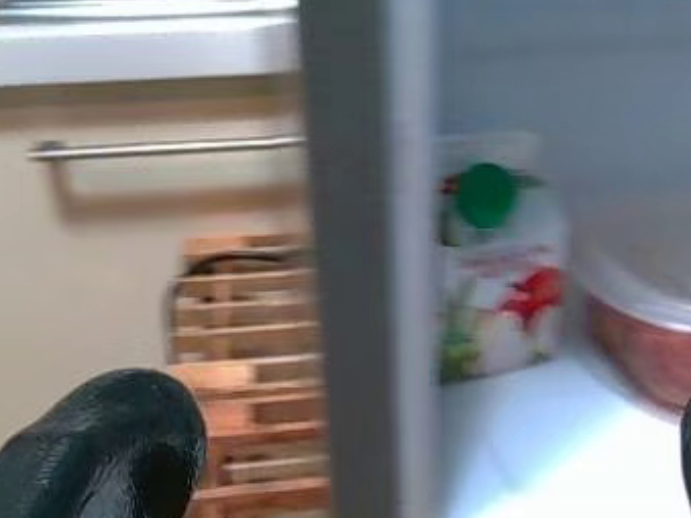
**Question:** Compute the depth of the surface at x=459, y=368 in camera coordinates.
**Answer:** About 376 millimeters.

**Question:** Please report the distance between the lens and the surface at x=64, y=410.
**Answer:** Maybe 82 millimeters.

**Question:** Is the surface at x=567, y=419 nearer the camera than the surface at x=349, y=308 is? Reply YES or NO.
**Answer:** NO.

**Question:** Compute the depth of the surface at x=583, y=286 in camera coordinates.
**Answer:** About 366 millimeters from the camera.

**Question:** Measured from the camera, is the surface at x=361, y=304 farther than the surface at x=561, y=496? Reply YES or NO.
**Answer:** NO.

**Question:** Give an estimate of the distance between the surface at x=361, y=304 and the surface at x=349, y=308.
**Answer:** Roughly 4 millimeters.

